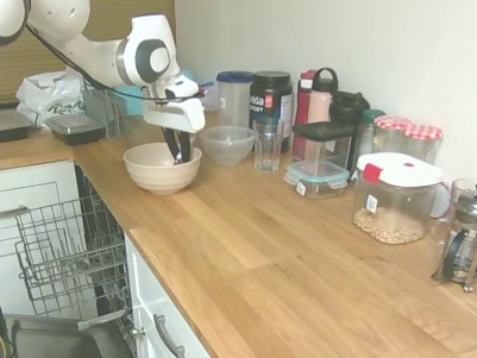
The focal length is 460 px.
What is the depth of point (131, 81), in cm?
95.0
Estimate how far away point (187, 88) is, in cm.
101.7
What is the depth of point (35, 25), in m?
0.73
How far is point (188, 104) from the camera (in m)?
1.02
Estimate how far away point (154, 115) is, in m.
1.14
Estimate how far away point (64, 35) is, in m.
0.76
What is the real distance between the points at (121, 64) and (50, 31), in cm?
19.7
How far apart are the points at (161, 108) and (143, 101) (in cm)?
6.6
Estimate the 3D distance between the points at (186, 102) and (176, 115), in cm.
5.7
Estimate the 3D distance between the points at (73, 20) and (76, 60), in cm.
18.4
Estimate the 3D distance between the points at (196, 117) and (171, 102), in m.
0.07
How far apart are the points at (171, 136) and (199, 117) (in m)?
0.13
